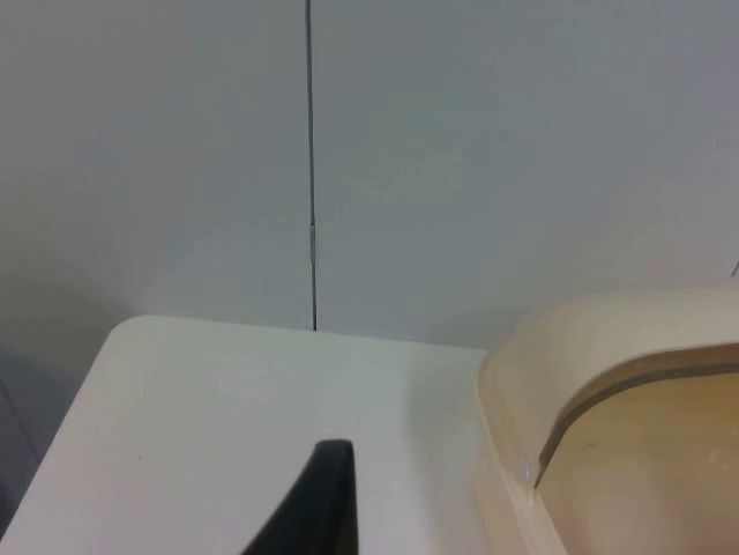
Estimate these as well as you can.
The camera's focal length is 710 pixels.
Roughly how much farther back than point <564, 57> is the box at <611, 427>? Measure in centimeters. Answer: The box at <611, 427> is more remote from the camera than point <564, 57> by 14.0 cm.
Report the point-to-point distance between the box at <611, 427> and point <304, 400>. Measure in centimeters. Answer: Going straight from the box at <611, 427> to point <304, 400> covers 29.8 cm.
At what distance from the camera does point <304, 400> appear? Measure in centimeters. Answer: The distance between the lens and point <304, 400> is 70.0 cm.
